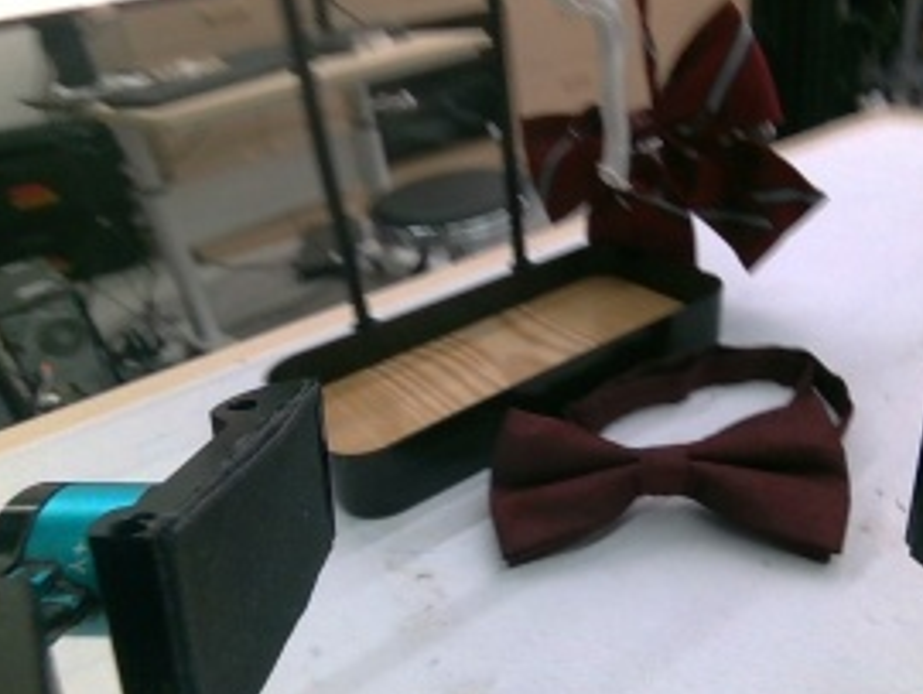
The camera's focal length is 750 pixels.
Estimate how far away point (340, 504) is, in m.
0.282
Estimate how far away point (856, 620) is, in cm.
21.7
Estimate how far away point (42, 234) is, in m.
2.357
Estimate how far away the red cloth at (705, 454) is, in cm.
25.8
